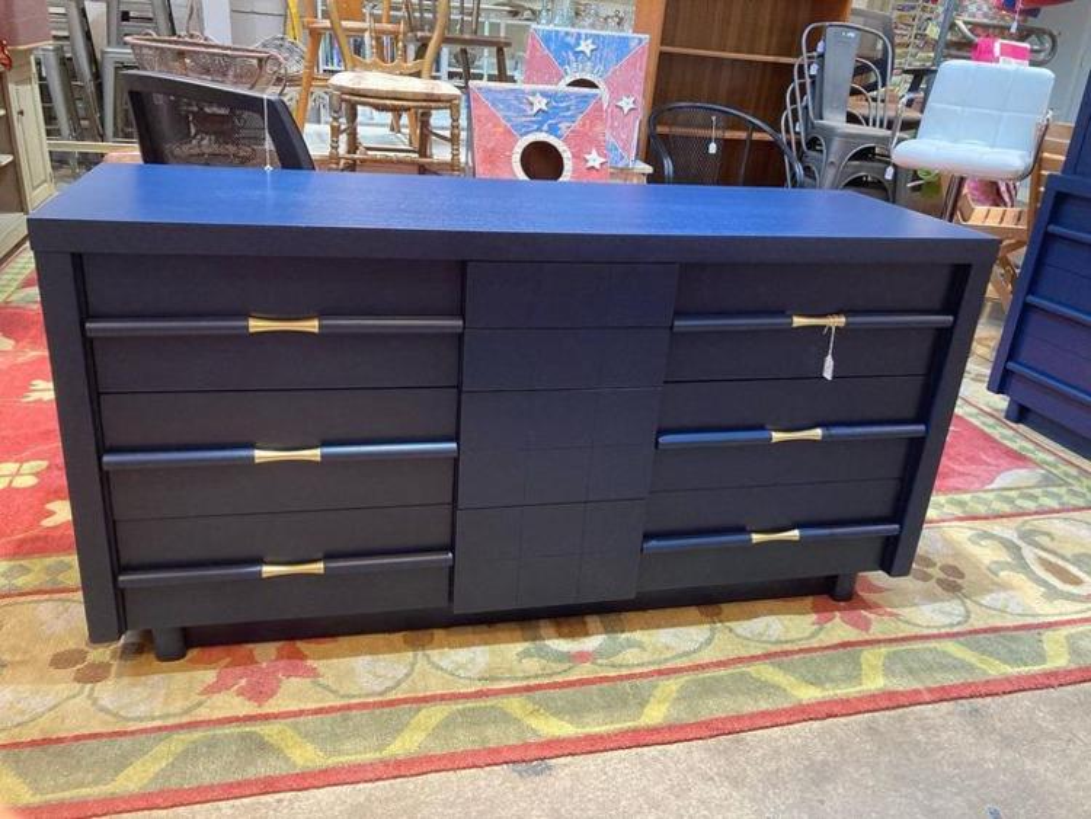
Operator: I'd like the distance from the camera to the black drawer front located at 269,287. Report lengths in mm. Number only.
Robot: 1974
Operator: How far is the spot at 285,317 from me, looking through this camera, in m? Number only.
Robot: 1.995
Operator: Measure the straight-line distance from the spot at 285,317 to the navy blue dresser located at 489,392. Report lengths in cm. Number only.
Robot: 35.3
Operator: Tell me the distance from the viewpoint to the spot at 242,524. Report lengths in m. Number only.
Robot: 2.115
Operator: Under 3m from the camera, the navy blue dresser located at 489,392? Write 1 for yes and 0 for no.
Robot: 1
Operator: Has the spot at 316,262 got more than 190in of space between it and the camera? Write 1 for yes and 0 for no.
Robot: 0
